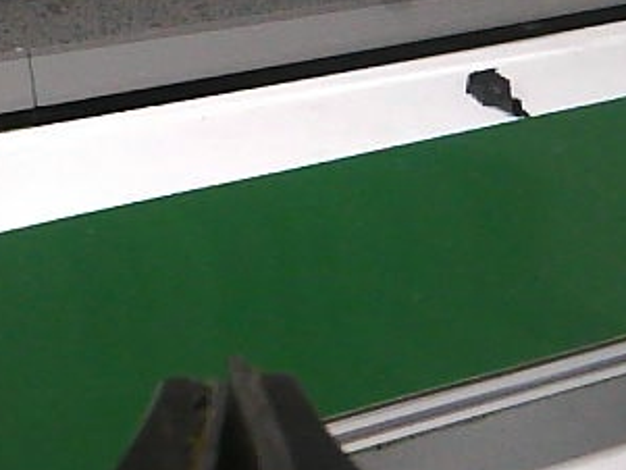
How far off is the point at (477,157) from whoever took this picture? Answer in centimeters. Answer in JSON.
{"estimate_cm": 51.5}

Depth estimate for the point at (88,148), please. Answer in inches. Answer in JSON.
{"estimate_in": 24.6}

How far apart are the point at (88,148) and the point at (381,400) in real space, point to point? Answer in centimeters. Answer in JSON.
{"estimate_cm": 30.6}

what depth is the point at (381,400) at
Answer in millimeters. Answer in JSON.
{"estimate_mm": 395}

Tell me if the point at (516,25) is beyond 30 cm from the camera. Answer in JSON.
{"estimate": true}

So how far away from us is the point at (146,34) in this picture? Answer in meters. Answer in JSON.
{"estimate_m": 0.628}

